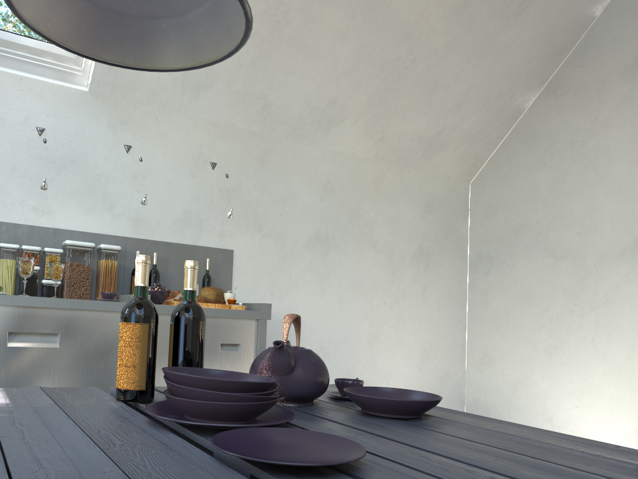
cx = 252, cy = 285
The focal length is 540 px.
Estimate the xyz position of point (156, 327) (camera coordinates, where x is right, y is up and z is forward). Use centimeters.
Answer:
(-23, -10, 129)

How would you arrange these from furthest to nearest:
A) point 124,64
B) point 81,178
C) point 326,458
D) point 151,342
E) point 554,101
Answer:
point 554,101, point 81,178, point 151,342, point 124,64, point 326,458

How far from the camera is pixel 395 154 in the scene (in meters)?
4.52

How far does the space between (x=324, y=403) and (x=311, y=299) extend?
2.74 meters

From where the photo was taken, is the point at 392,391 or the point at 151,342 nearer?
the point at 151,342

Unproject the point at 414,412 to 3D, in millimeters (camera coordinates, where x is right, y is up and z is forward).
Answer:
(363, -284, 1224)

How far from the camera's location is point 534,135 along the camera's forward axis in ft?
14.8

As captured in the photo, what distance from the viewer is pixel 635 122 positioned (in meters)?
3.83

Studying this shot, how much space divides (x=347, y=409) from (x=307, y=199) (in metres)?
2.99

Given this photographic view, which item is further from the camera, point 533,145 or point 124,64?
point 533,145

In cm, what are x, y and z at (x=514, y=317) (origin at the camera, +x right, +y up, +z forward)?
(219, -26, 455)

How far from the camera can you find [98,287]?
129 inches

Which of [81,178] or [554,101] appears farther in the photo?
[554,101]

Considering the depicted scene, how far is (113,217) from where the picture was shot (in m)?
3.45

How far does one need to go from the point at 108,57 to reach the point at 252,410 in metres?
0.78

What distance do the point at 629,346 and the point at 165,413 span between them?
3.87 metres

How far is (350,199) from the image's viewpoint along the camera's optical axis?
4.37 metres

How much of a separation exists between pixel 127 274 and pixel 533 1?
3433 millimetres

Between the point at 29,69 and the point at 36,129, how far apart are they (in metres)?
0.38

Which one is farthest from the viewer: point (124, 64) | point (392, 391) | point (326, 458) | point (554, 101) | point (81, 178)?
point (554, 101)

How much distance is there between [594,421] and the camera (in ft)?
12.9

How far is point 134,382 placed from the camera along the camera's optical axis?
125cm

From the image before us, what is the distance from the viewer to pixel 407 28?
12.2ft
